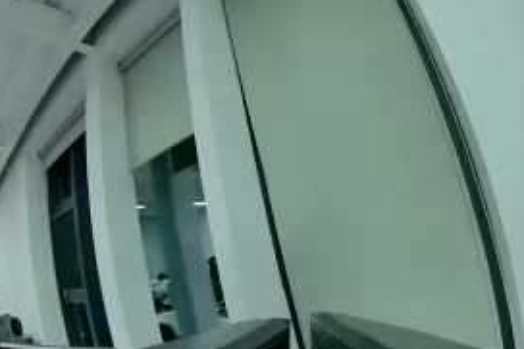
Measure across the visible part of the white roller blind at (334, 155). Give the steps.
True size ≈ 69.4 cm
Edges: (264, 173), (443, 128)
Size in the image = √((443 - 264)² + (173 - 128)²) = 185 px
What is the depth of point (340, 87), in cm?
105.2
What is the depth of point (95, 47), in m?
1.63
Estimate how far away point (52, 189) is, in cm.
244.8
